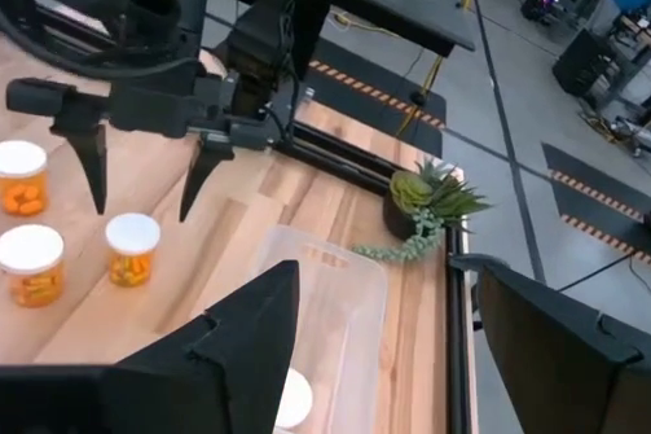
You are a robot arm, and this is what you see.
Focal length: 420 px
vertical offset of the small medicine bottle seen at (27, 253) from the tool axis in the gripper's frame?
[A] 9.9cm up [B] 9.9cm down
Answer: B
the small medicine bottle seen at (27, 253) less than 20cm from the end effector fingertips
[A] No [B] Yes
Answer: A
